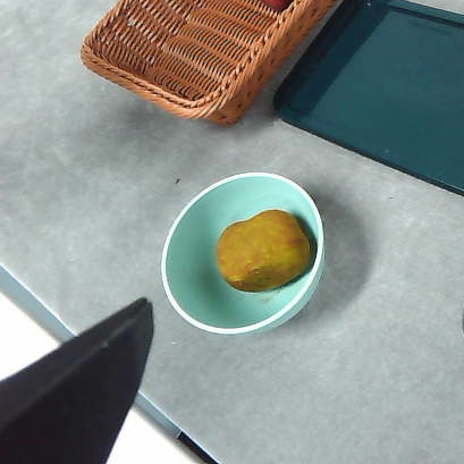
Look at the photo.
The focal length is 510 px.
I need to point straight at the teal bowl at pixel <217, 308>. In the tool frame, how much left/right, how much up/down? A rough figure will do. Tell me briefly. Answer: Shift 7 centimeters left and 14 centimeters down.
